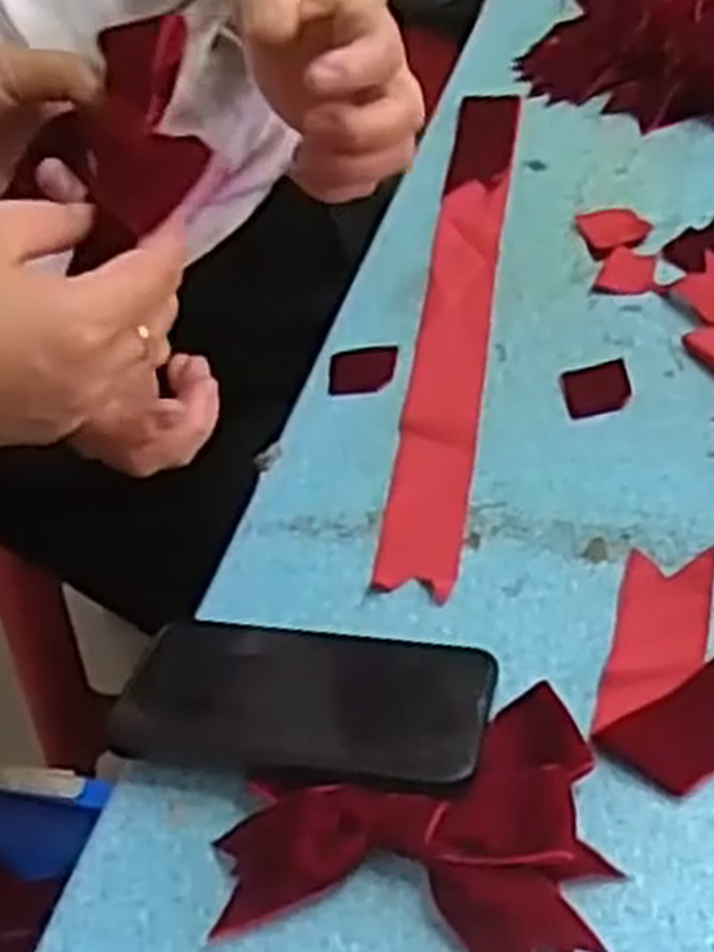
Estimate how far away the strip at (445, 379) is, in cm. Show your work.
Edges: (502, 95), (413, 580)
True size parallel to the image plane ≈ 26.8 cm
Apparent size = √((502 − 413)² + (580 − 95)²) = 493 px
Focal length ≈ 1260 px
Distance from the camera = focal length × true size ÷ apparent size = 1260 × 26.8 ÷ 493 = 68.5 cm
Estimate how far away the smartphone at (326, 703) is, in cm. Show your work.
Edges: (124, 688), (487, 720)
True size parallel to the image plane ≈ 14.9 cm
Apparent size = √((487 − 124)² + (720 − 688)²) = 364 px
Distance from the camera = focal length × true size ÷ apparent size = 1260 × 14.9 ÷ 364 = 51.6 cm
